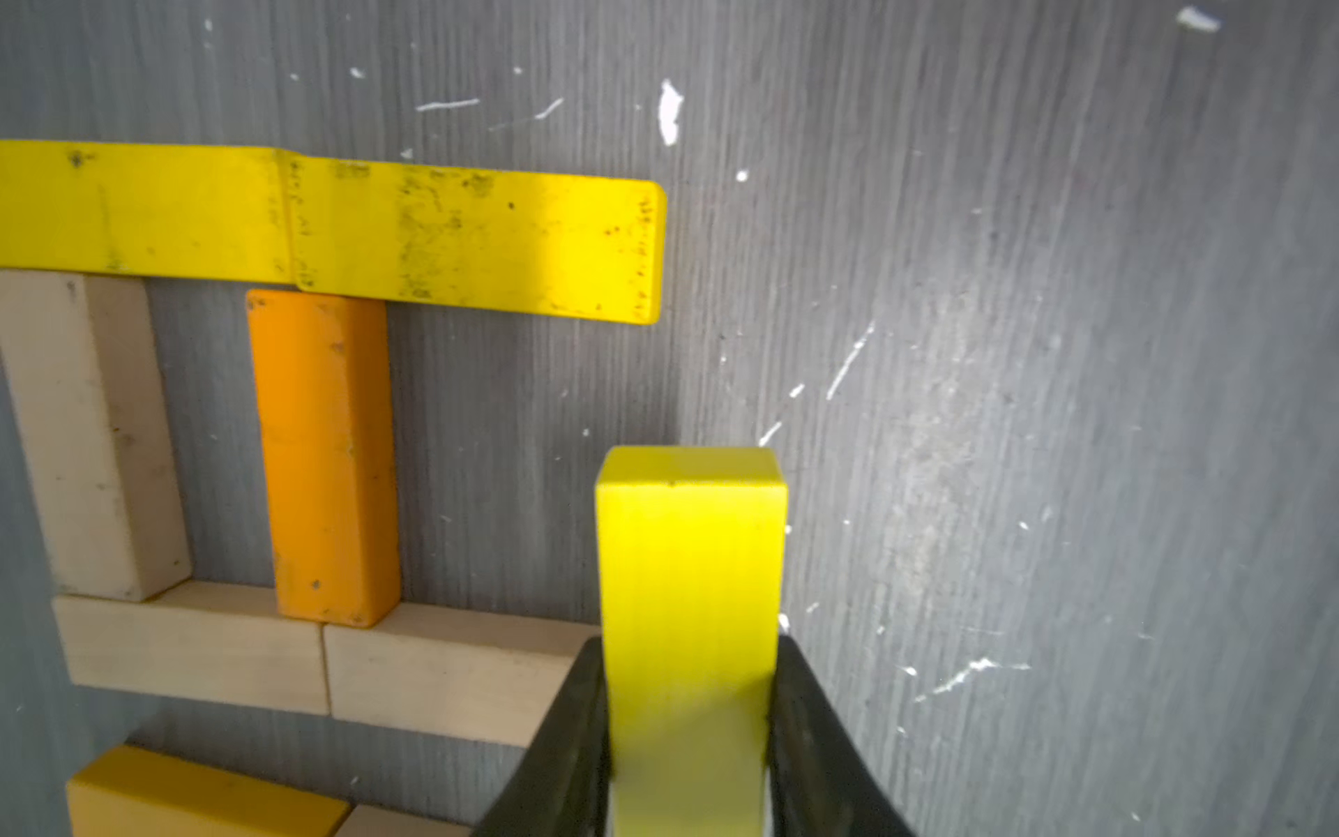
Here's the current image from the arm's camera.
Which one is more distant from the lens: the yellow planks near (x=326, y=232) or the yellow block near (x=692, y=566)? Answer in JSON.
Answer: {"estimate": "yellow planks"}
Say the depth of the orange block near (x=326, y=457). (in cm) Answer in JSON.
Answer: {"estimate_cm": 12.4}
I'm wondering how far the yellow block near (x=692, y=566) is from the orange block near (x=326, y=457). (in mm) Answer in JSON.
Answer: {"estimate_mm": 108}
